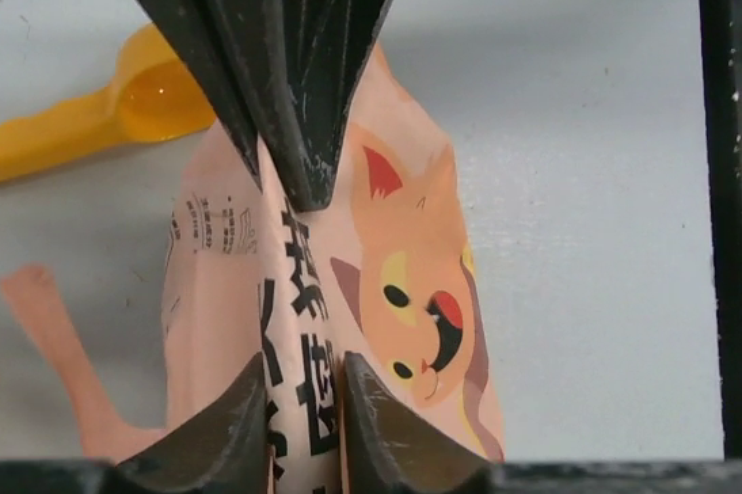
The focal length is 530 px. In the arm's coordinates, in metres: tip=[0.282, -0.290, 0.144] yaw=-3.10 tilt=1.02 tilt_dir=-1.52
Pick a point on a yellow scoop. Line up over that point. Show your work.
Yellow scoop: at (152, 102)
Going straight down, the gripper lands at: (308, 349)
Error right in the picture ≈ -0.082 m
Error up in the picture ≈ 0.129 m
Picture right, in the arm's axes = (cos(yaw), sin(yaw)) = (cos(-3.10), sin(-3.10)) = (-0.999, -0.042)
Picture up, in the arm's axes = (-sin(yaw), cos(yaw)) = (0.042, -0.999)
Move = error right × picture right + error up × picture up = -0.082 × (-0.999, -0.042) + 0.129 × (0.042, -0.999) = (0.087, -0.125) m
Goal = tip + move = (0.282, -0.290) + (0.087, -0.125) = (0.369, -0.415) m
Length of the move = √(0.087² + (-0.125)²) = 0.152 m
Lined up already (within 0.02 m)? 0.152 ≥ 0.02, so no
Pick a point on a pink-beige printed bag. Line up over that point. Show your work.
Pink-beige printed bag: at (285, 306)
Going straight down, the gripper lands at: (308, 349)
Error right in the picture ≈ -0.004 m
Error up in the picture ≈ 0.009 m
Picture right, in the arm's axes = (cos(yaw), sin(yaw)) = (cos(-3.10), sin(-3.10)) = (-0.999, -0.042)
Picture up, in the arm's axes = (-sin(yaw), cos(yaw)) = (0.042, -0.999)
Move = error right × picture right + error up × picture up = -0.004 × (-0.999, -0.042) + 0.009 × (0.042, -0.999) = (0.004, -0.009) m
Goal = tip + move = (0.282, -0.290) + (0.004, -0.009) = (0.286, -0.299) m
Length of the move = √(0.004² + (-0.009)²) = 0.010 m
Lined up already (within 0.02 m)? 0.010 < 0.02, so yes
